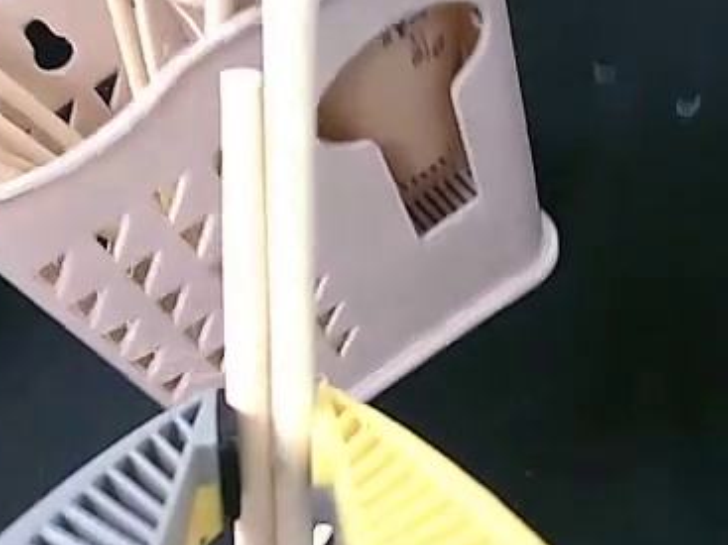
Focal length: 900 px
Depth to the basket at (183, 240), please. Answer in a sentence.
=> In this image, the depth of the basket at (183, 240) is roughly 0.241 m.
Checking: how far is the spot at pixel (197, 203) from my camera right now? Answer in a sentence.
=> The spot at pixel (197, 203) sits 0.232 m from the camera.
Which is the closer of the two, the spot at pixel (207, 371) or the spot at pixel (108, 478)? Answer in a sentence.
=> In the comparison between the spot at pixel (207, 371) and the spot at pixel (108, 478), the closer to the camera is the spot at pixel (108, 478).
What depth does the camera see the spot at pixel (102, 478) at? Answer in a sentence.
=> The spot at pixel (102, 478) appears at a camera distance of 0.104 m.
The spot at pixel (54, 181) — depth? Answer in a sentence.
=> Measured from the camera, the spot at pixel (54, 181) is 0.206 m away.
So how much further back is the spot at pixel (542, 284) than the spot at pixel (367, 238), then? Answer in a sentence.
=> The spot at pixel (542, 284) sits deeper in the scene than the spot at pixel (367, 238), by 0.050 m.
